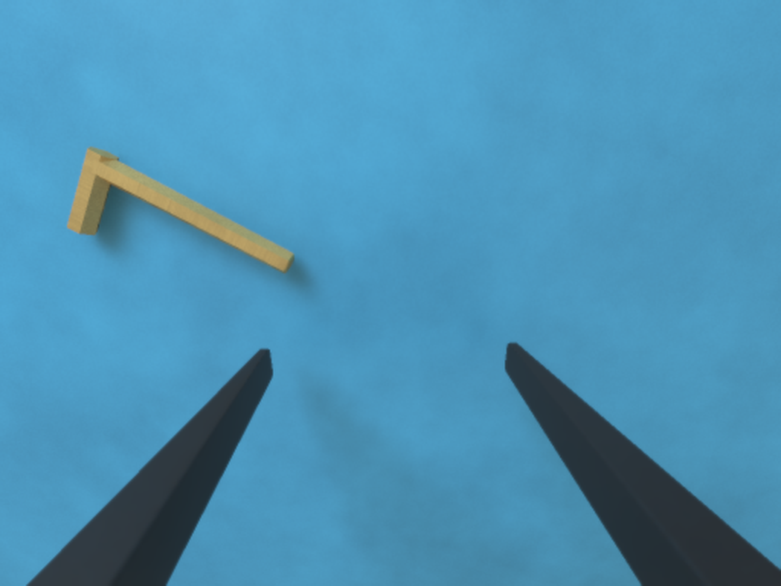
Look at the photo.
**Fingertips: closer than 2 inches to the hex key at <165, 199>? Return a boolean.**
False

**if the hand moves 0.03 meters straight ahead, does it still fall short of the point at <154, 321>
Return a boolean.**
False

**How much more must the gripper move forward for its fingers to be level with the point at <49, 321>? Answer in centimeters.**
The remaining forward travel before the fingers are even with the point at <49, 321> is 1.7 centimeters.

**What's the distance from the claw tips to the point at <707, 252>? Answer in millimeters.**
Straight-line range from the fingertips to the point at <707, 252>: 132 millimeters.

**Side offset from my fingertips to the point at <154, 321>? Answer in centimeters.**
I need to move sideways to line up with the point at <154, 321>, and the move is 9.9 centimeters left.

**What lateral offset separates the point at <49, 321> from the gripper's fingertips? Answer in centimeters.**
The side offset from the fingertips to the point at <49, 321> works out to 14.4 centimeters left.

